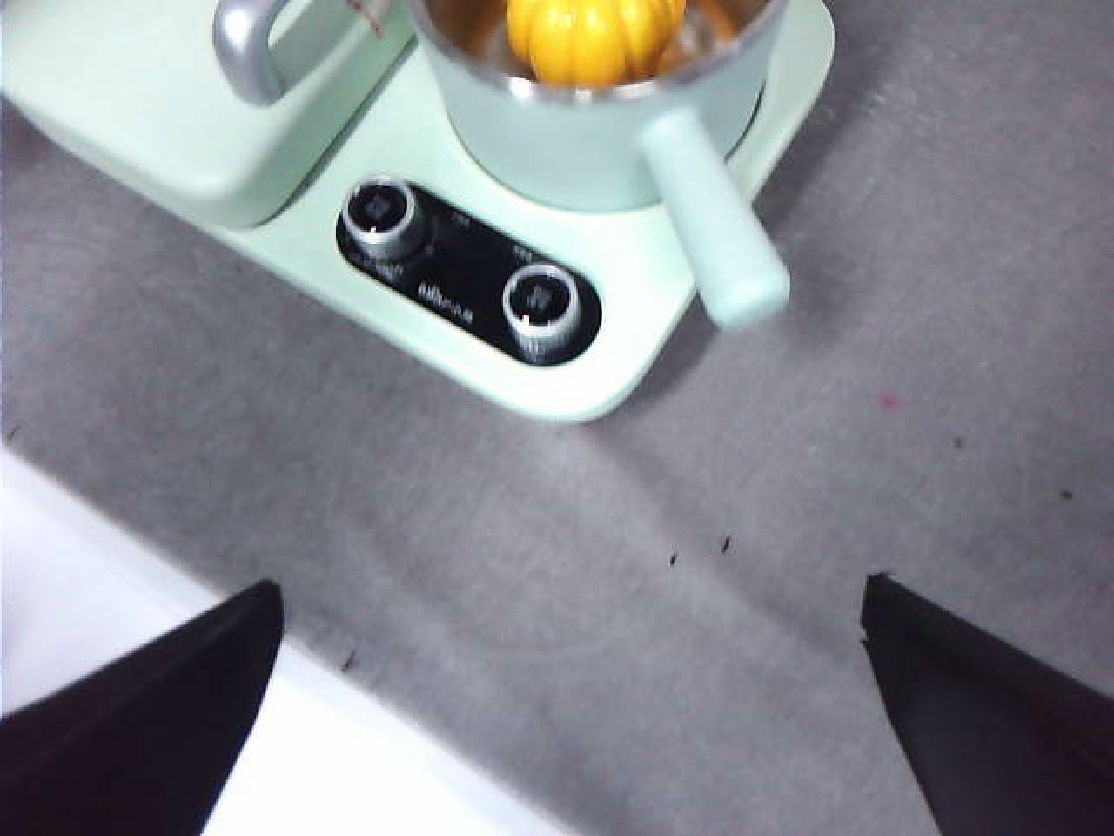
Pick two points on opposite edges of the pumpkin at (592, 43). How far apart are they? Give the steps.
True size ≈ 6.7 cm
Edges: (510, 43), (669, 43)
Size in the image = 669 − 510 = 159 px
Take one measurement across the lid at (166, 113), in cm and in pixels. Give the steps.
True size ≈ 15.6 cm
Edges: (25, 113), (354, 113)
Size in the image = 354 − 25 = 329 px
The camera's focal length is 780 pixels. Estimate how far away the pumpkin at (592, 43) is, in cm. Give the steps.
Distance = focal length × true size / size in the image = 780 × 6.7 / 159 = 32.9 cm
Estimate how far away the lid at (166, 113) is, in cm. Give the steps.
Distance = focal length × true size / size in the image = 780 × 15.6 / 329 = 37.0 cm
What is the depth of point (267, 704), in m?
0.37
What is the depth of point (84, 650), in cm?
37.9
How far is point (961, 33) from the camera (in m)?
0.44
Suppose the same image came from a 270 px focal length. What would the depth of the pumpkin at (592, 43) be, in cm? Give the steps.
Distance = focal length × true size / size in the image = 270 × 6.7 / 159 = 11.4 cm
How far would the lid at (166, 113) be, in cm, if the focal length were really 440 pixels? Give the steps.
Distance = focal length × true size / size in the image = 440 × 15.6 / 329 = 20.9 cm
